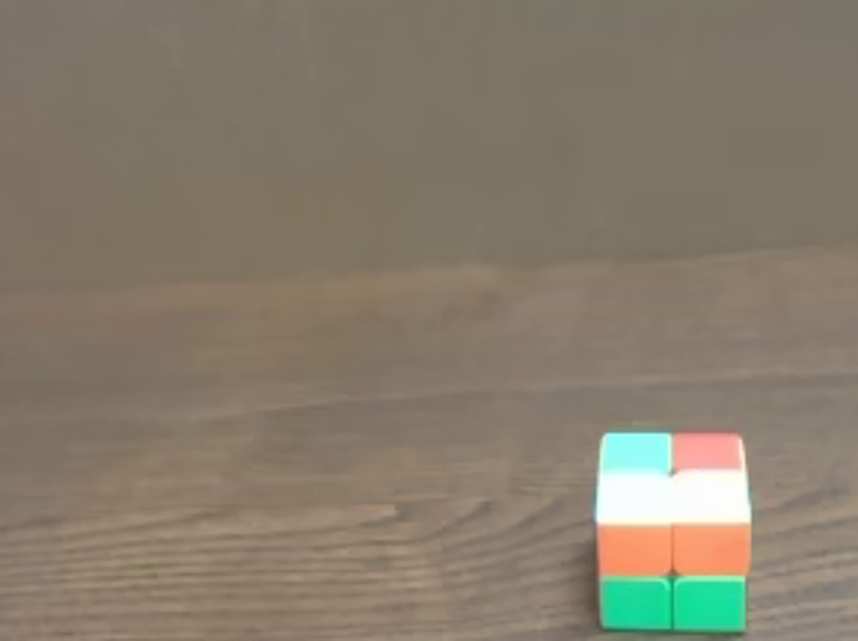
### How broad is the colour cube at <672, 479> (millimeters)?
roughly 48 millimeters

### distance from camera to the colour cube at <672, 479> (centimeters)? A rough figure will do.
roughly 32 centimeters

